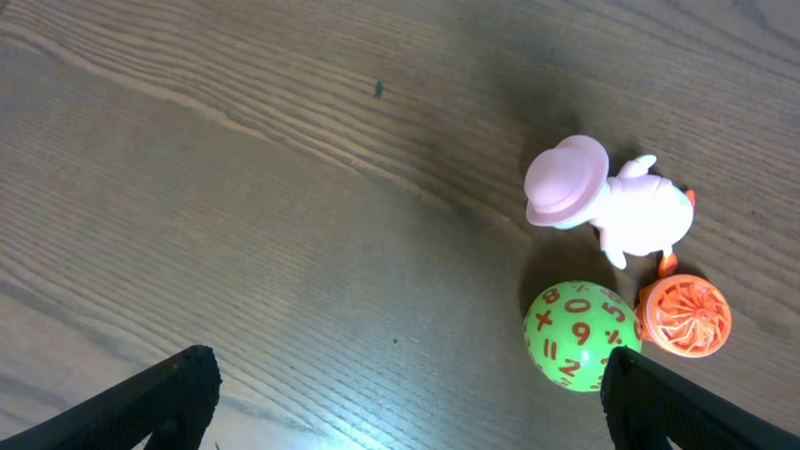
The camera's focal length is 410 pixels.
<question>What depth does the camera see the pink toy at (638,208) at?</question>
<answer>0.257 metres</answer>
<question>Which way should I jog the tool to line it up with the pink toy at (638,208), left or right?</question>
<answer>right</answer>
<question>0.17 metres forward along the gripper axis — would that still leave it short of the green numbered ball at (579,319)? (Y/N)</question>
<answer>N</answer>
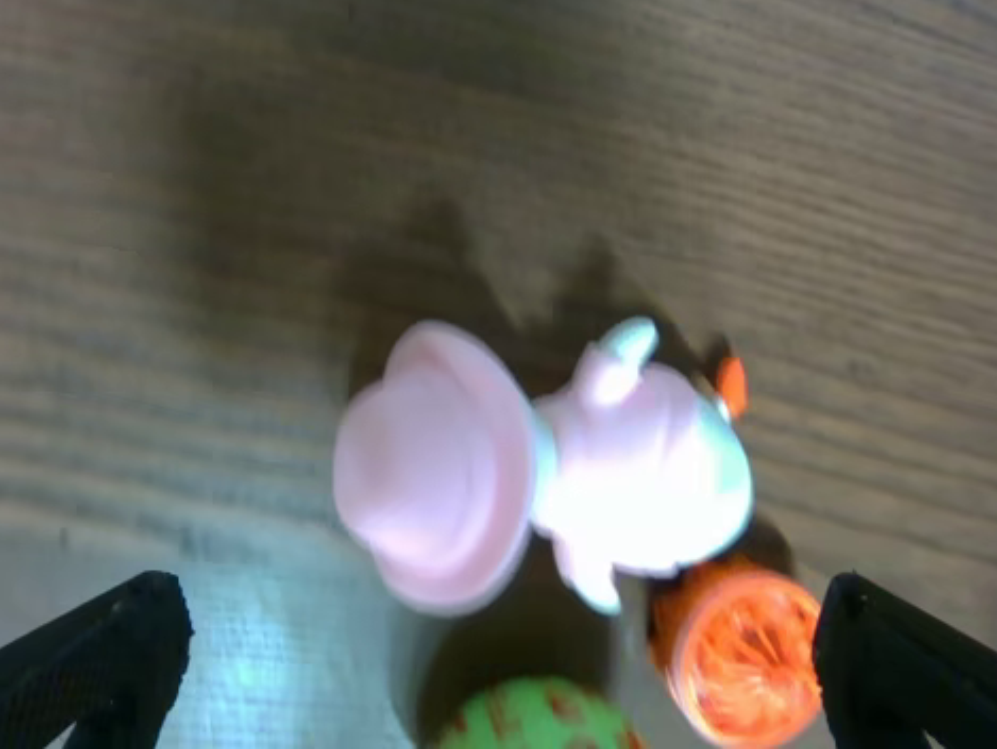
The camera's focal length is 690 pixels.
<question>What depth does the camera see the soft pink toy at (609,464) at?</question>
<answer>0.172 metres</answer>
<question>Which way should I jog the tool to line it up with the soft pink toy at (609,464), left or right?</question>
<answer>right</answer>
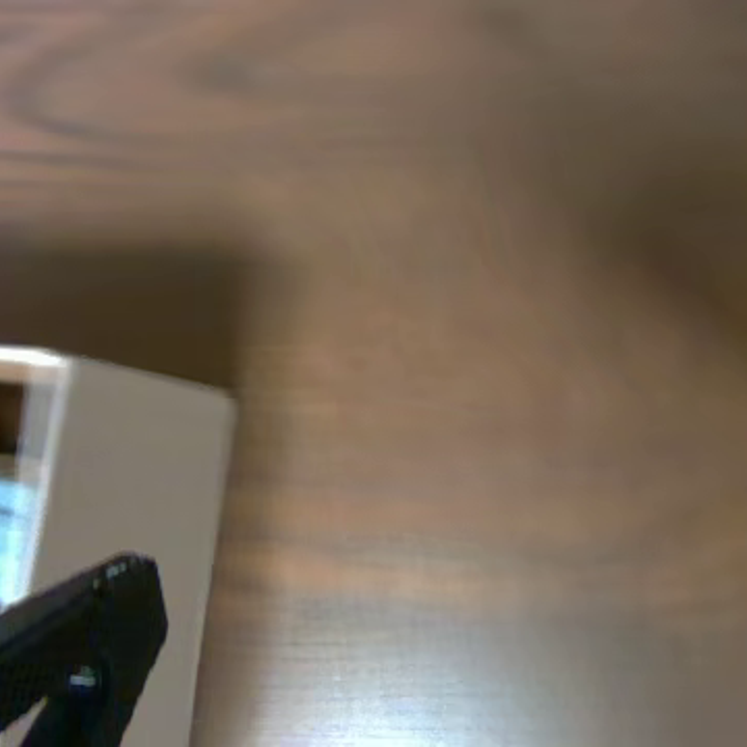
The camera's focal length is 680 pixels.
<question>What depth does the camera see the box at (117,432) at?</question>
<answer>0.209 metres</answer>
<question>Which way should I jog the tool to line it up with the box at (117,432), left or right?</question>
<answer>left</answer>
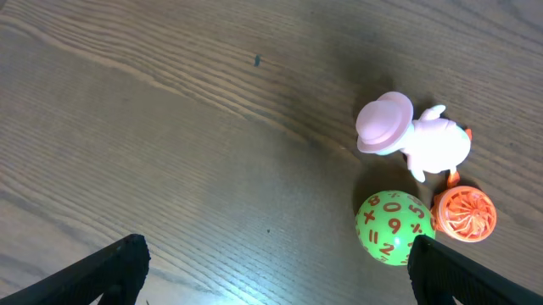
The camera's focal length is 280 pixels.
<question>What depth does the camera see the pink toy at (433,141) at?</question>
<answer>0.258 metres</answer>
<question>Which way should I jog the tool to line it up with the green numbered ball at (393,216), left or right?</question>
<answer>right</answer>
